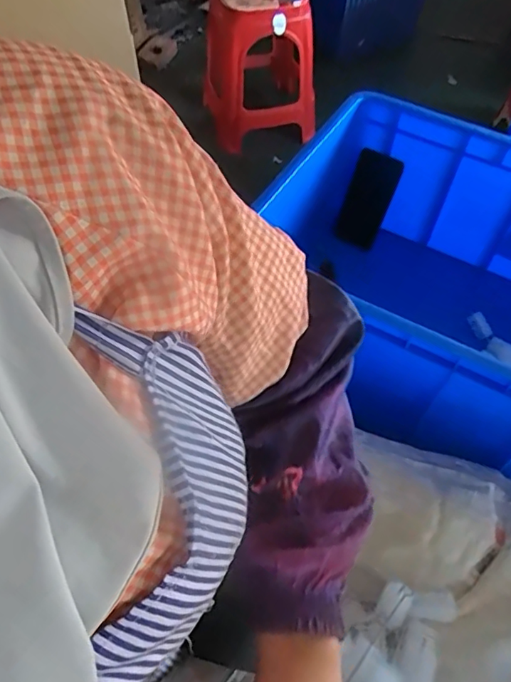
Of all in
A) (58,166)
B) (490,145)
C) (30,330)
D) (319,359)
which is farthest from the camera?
(490,145)

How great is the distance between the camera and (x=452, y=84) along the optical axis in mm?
2418

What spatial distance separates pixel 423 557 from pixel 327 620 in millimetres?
224

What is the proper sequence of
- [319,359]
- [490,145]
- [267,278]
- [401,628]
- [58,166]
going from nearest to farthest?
1. [58,166]
2. [267,278]
3. [319,359]
4. [401,628]
5. [490,145]

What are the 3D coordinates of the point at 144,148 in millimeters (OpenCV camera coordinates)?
(-48, -83, 225)

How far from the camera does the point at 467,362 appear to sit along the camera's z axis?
1.830ft

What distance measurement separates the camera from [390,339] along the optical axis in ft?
1.953

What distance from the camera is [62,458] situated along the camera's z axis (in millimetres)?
184

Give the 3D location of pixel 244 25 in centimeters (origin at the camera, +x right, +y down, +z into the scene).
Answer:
(-3.5, -100.6, 165.6)

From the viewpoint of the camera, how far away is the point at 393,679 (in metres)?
0.411

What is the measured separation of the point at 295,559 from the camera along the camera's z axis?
31.4cm

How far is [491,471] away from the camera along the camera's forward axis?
0.626 metres

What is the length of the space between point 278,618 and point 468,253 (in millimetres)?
811

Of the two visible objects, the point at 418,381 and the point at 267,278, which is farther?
the point at 418,381

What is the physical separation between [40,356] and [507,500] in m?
0.567

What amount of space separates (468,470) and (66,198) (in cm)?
57.1

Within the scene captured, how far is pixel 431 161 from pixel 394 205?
0.376 ft

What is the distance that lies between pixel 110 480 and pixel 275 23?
1.843 meters

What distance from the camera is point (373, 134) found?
34.66 inches

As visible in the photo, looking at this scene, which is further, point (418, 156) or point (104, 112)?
point (418, 156)

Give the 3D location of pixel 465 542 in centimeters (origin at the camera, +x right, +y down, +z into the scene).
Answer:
(20.8, 19.9, 51.4)

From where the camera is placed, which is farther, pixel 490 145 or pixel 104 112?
pixel 490 145

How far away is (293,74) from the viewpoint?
2.252 m
